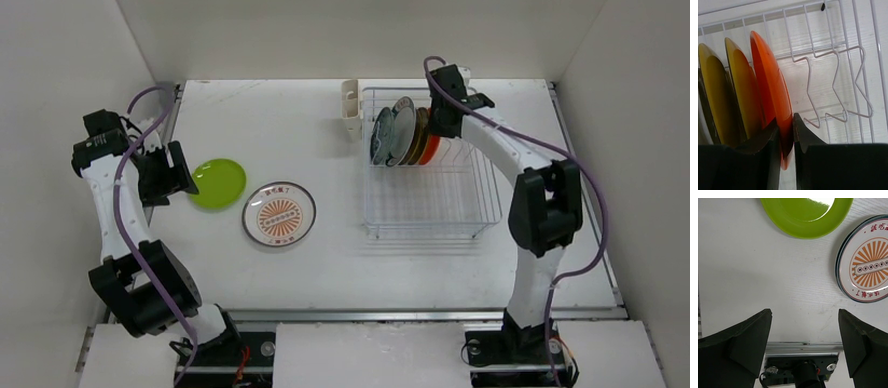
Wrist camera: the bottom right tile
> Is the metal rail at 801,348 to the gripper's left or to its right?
left
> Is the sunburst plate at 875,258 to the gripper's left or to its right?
right
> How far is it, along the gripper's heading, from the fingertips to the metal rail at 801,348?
about 64 millimetres
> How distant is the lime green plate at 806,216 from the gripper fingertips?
about 184 millimetres
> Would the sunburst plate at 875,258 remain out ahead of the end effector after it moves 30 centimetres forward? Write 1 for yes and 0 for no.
0
